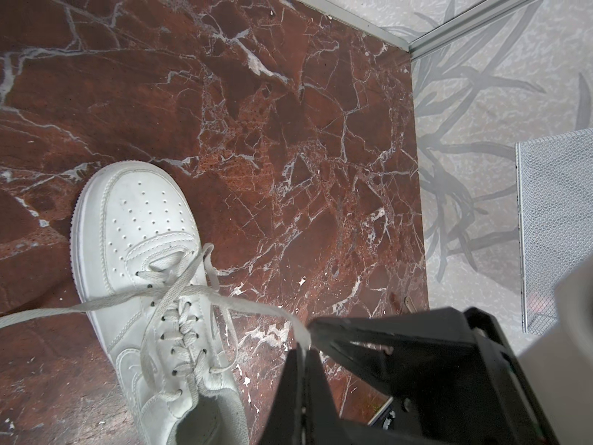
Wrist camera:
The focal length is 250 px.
Prompt: The point at <275, 188> or the point at <39, 157>, which one's closer?
Response: The point at <39, 157>.

Prompt: What is the depth separation between the point at <168, 342> and the point at <159, 123>, the farther of the two in cm? Roughly is fine.
Response: 7 cm.

Prompt: Determine whether the point at <401, 206> is located at a distance greater than 30 cm from the camera. Yes or no?
Response: Yes.

Prompt: depth from camera for the point at <246, 101>
Give it in cm. Roughly is fine.
Response: 33 cm.

Prompt: In this photo, does the point at <67, 287> lie less than 10 cm from the point the shot was taken from? Yes or no?
Response: No.

Prompt: How far apart are the point at <246, 101> and the point at <39, 157> in real space, point to point in cm? Roughly is fine.
Response: 21 cm.

Prompt: So how far is the point at <401, 206> from the point at <275, 188> in cm? Roughly is fine.
Response: 34 cm.

